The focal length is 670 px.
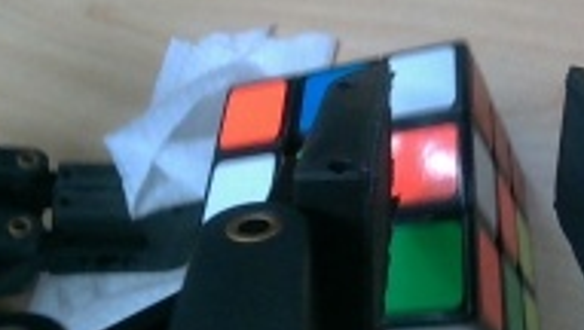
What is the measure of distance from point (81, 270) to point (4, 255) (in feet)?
0.066

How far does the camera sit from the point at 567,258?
15.3cm

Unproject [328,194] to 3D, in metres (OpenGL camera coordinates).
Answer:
(0.004, -0.003, -0.070)

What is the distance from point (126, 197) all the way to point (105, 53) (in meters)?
0.115

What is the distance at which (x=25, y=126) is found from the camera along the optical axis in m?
0.281

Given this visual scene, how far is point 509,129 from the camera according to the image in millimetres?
176

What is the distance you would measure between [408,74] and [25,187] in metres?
0.109

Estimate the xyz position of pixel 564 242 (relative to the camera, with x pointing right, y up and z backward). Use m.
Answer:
(0.066, -0.019, -0.155)

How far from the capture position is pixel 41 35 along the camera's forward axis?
1.018ft

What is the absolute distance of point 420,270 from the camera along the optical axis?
116mm

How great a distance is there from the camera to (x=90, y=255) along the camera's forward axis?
181 millimetres

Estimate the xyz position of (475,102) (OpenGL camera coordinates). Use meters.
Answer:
(0.036, 0.012, -0.125)

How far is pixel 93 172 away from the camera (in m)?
0.192

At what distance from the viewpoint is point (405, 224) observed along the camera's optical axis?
120 millimetres

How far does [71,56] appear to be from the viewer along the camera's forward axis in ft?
0.956
